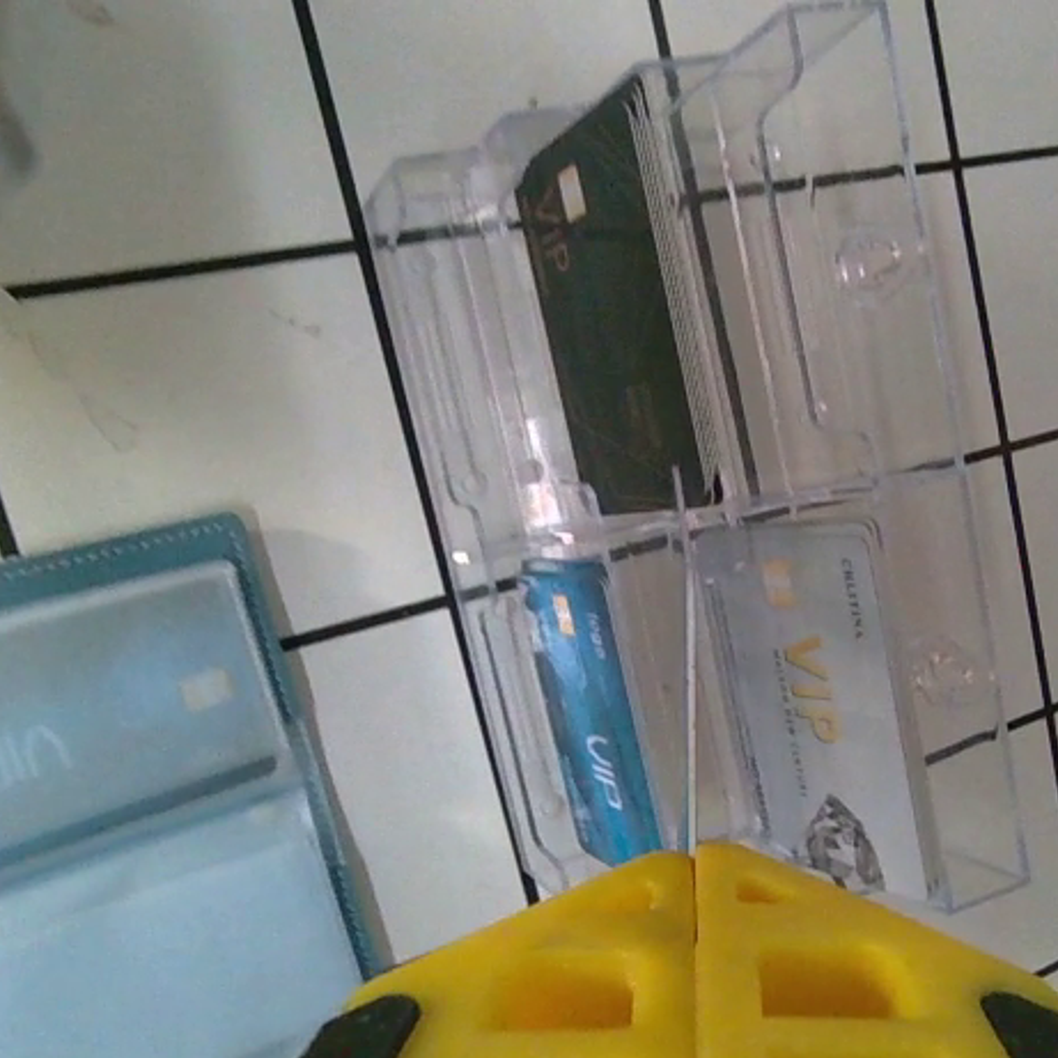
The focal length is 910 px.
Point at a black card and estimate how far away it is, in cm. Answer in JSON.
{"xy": [584, 193], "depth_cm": 20.7}
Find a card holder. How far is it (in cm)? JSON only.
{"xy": [150, 930], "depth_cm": 22.6}
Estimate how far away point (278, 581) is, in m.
0.24
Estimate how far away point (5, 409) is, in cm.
21.6
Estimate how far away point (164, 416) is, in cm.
22.8
